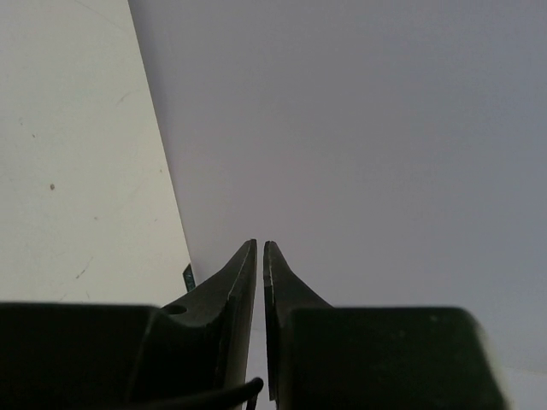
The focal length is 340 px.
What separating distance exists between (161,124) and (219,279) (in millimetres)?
505

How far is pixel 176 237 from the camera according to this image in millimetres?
617

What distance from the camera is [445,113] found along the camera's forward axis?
0.44 metres

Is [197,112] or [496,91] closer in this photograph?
[496,91]

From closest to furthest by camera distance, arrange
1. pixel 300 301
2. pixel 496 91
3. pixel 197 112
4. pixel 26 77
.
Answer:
pixel 300 301 → pixel 26 77 → pixel 496 91 → pixel 197 112

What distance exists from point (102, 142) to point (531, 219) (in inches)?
23.38

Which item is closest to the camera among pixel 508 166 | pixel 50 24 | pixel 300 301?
pixel 300 301

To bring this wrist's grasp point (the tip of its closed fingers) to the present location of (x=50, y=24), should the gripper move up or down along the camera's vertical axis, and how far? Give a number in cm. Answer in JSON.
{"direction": "up", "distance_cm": 21.0}

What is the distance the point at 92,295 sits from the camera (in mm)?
425

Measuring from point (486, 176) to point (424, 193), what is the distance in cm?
8.3

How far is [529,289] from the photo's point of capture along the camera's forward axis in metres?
0.52

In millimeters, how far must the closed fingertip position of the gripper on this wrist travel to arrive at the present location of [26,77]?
327

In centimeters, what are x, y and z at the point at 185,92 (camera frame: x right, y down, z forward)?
(-13.4, -18.0, 51.0)

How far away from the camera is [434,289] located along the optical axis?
57.4 centimetres

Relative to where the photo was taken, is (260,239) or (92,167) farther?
(260,239)

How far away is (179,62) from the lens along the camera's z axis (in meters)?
0.49

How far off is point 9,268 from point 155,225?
23.9 cm

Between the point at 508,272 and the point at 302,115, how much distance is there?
40.3cm

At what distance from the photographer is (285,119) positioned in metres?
0.49

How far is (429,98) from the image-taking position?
0.43 m

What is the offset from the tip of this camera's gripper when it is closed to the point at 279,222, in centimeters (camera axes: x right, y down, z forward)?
(1.7, 0.5, 43.7)

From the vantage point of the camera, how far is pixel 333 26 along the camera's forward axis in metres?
0.42

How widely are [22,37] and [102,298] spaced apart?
12.20 inches

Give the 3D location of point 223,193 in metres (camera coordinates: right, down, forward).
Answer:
(-0.088, -0.029, 0.584)

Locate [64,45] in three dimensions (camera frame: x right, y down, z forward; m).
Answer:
(-0.229, -0.180, 0.361)

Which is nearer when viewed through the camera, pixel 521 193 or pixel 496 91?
pixel 496 91

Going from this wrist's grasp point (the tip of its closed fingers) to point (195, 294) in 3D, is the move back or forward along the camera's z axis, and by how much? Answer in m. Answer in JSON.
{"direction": "back", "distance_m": 0.064}
